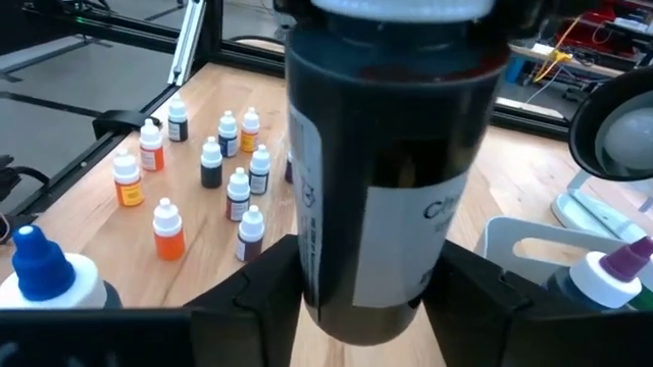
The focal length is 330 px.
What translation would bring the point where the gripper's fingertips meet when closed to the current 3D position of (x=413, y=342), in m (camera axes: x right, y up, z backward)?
(0.048, -0.090, -0.118)

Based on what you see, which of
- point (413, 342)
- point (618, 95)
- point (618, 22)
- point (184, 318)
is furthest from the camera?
point (618, 22)

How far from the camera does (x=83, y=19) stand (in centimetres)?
51.8

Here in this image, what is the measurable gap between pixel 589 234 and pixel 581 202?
9.54 inches

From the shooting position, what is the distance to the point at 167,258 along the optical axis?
23.5cm

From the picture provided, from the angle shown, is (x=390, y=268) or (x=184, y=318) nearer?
(x=184, y=318)

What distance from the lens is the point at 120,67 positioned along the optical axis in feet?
7.59

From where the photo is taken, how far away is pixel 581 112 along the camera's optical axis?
343mm

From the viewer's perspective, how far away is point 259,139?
0.39 metres

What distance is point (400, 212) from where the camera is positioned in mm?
62

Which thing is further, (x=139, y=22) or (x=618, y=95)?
(x=139, y=22)

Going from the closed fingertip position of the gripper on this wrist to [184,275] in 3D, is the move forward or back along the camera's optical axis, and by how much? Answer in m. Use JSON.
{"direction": "forward", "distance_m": 0.120}

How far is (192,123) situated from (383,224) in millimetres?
374

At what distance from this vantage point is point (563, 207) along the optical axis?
0.40 metres

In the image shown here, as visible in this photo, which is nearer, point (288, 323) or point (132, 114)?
point (288, 323)

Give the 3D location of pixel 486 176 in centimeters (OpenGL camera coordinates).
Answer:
(20.9, 1.1, -43.8)

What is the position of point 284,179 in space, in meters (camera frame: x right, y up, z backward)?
(-0.045, 0.005, -0.340)

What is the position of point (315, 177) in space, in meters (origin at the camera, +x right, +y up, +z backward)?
(-0.002, 0.001, -0.063)

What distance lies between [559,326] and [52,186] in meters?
0.34

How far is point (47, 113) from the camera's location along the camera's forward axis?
1.73 metres

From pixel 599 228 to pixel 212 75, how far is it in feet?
1.80

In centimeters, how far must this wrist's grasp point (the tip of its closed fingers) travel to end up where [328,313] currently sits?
2.9

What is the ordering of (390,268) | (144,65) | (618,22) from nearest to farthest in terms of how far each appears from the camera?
1. (390,268)
2. (144,65)
3. (618,22)

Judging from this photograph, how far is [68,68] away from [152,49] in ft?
7.28

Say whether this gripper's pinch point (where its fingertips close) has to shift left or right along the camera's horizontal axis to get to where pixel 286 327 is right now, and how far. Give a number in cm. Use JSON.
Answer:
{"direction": "left", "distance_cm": 2.1}

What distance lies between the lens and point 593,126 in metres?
0.34
